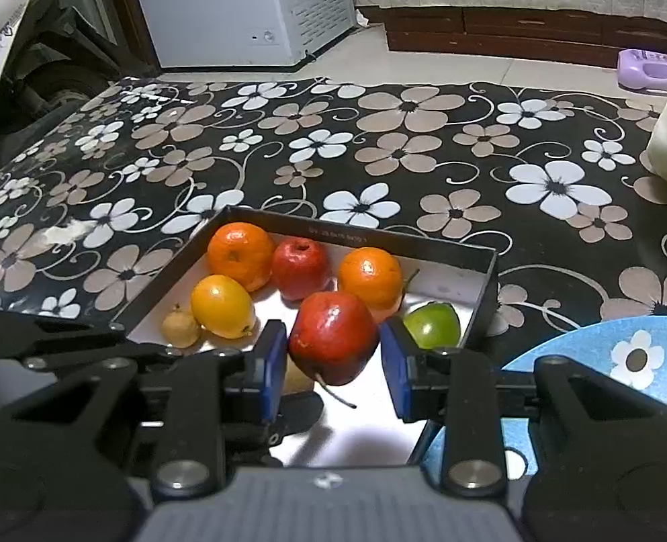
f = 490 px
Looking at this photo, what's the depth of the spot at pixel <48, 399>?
7.4 cm
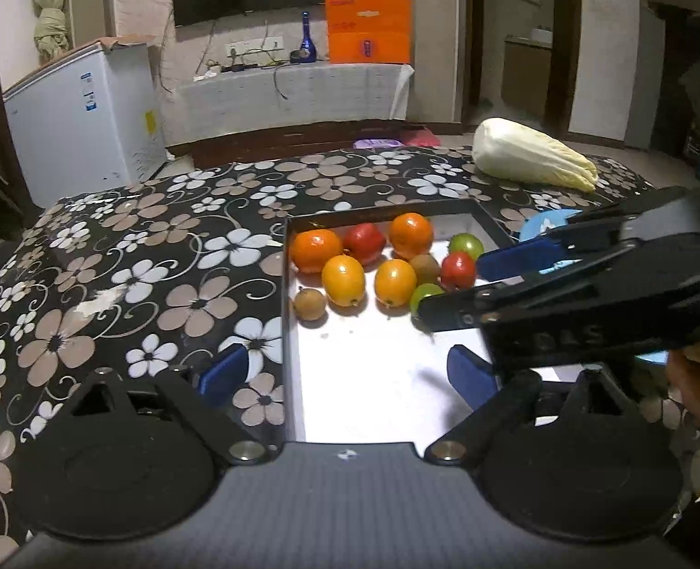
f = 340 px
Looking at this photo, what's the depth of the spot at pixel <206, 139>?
160.6 cm
